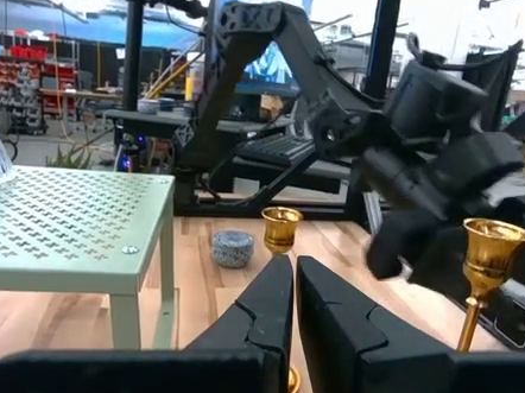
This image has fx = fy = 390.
Could you tell me how far to the left or right the brass candlestick near (x=498, y=238) is from the fingers? Tell me briefly.
Approximately 4.3in to the right.
From the fingertips, how far forward (along the gripper axis) is the brass candlestick near (x=498, y=238)? Tell me briefly.
Something like 3.0in.
